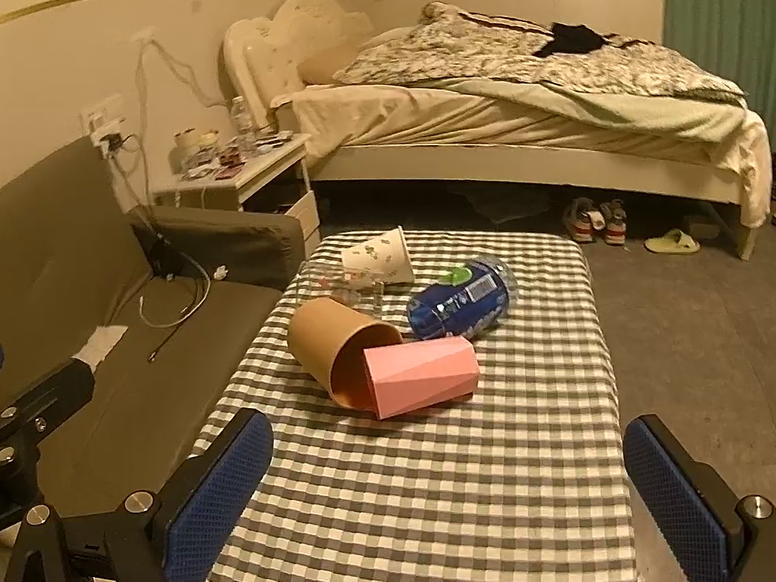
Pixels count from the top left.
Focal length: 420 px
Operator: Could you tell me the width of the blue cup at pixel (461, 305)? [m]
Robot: 0.068 meters
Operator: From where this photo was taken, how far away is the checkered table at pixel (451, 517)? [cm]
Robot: 29.1 centimeters
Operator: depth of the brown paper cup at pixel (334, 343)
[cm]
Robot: 34.2 centimeters
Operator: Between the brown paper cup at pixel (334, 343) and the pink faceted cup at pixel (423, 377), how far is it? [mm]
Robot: 80 millimeters
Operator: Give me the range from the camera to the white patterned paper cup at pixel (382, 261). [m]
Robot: 0.499 meters
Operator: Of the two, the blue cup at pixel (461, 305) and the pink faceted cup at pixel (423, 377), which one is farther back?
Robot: the blue cup
